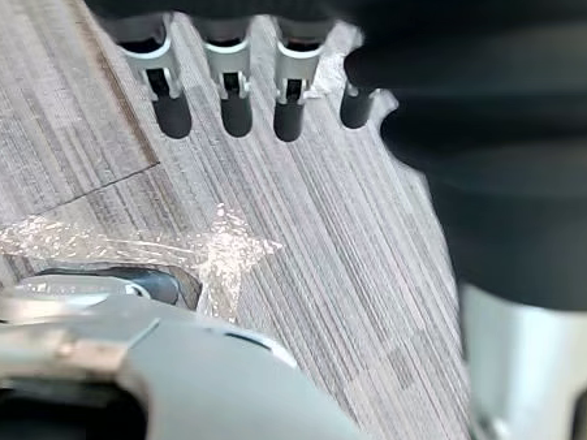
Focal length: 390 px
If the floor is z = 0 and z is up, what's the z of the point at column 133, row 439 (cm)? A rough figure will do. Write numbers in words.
Forty-two centimetres.
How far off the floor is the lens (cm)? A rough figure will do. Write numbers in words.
Fifty-four centimetres.
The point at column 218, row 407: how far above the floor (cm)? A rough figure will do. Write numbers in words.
Forty-four centimetres.
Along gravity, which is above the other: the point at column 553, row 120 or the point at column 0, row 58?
The point at column 553, row 120.
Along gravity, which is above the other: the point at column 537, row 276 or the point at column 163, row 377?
The point at column 537, row 276.
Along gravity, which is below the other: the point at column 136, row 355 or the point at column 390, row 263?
The point at column 390, row 263.
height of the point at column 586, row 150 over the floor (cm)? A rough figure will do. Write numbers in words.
Fifty centimetres.
